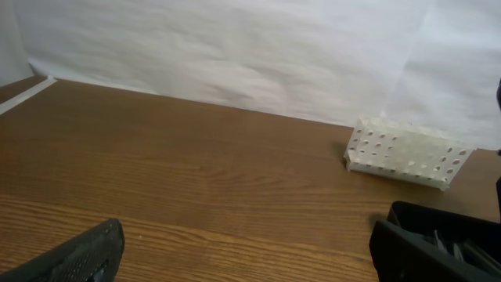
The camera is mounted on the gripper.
breadth of the rack at <406, 153> (cm): 10
measured depth of the rack at <406, 153> (cm): 45
approx. length of the rack at <406, 153> (cm): 20
the tray at <450, 230> depth value (cm): 34
